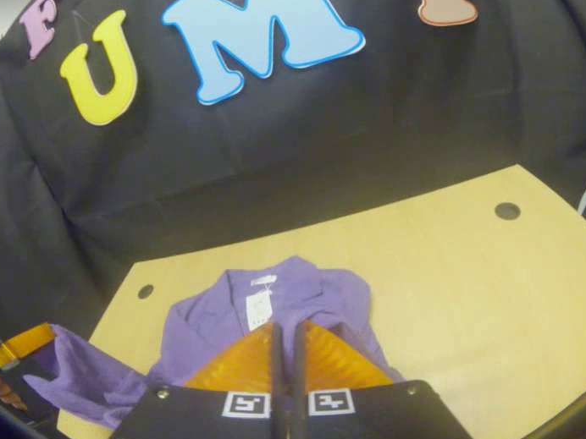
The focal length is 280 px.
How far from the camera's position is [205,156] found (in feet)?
1.748

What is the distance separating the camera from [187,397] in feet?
0.225

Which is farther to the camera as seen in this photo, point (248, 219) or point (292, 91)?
point (248, 219)

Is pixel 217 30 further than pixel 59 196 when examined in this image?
No

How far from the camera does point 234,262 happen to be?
1.894 feet

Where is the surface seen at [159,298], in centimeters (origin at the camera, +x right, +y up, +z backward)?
(-30.2, -20.9, -54.6)

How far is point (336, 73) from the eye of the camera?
39.8 cm

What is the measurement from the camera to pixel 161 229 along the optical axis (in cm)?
68.0

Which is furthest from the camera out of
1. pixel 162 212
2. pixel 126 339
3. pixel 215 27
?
pixel 162 212

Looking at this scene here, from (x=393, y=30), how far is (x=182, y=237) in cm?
72.3

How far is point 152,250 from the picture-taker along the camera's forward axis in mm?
744

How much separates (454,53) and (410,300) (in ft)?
1.624

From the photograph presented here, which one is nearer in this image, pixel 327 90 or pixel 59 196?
pixel 327 90

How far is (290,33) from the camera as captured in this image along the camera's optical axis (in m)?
0.359

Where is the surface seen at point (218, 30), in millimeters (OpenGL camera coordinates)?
(-136, 388, -369)

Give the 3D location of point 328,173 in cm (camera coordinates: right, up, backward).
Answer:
(7.1, 10.1, -52.5)

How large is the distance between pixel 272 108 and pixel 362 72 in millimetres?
180

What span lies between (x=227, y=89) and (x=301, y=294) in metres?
0.435

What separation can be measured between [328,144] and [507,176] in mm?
414

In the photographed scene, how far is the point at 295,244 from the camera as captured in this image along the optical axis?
559 millimetres

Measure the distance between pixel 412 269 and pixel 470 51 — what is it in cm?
47.5

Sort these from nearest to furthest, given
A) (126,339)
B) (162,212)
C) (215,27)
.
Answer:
(215,27) → (126,339) → (162,212)

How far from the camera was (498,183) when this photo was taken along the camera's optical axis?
1.503 ft
